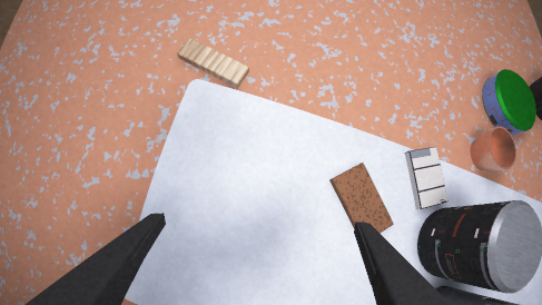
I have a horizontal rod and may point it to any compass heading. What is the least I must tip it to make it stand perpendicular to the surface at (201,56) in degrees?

90°

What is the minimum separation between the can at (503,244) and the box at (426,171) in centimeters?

0.5 centimetres

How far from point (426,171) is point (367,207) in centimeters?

7.6 centimetres

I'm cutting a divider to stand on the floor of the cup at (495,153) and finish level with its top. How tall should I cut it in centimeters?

3.6 centimetres

